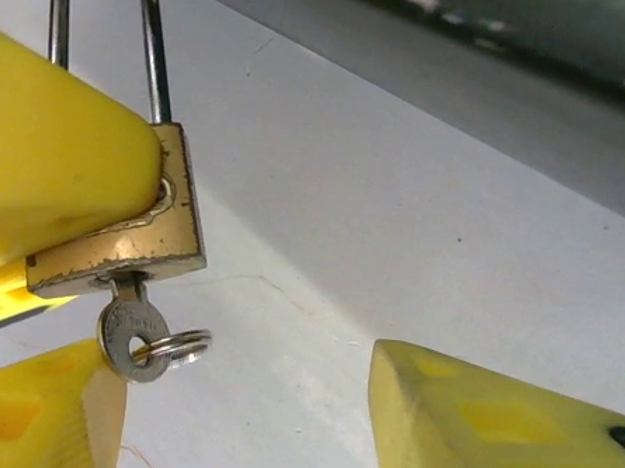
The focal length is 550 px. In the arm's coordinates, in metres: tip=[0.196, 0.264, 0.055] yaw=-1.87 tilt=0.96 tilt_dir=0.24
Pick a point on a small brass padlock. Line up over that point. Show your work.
Small brass padlock: at (150, 246)
Going straight down, the gripper lands at: (368, 361)
Offset right in the picture ≈ -0.005 m
Offset up in the picture ≈ 0.018 m
Picture right, in the arm's axes = (cos(yaw), sin(yaw)) = (cos(-1.87), sin(-1.87)) = (-0.295, -0.956)
Picture up, in the arm's axes = (-sin(yaw), cos(yaw)) = (0.956, -0.295)
Move = offset right × picture right + offset up × picture up = -0.005 × (-0.295, -0.956) + 0.018 × (0.956, -0.295) = (0.019, -0.001) m
Target = tip + move = (0.196, 0.264) + (0.019, -0.001) = (0.215, 0.263) m
Distance to move = √(0.019² + (-0.001)²) = 0.019 m
Already lined up (within 0.02 m)? 0.019 < 0.02, so yes
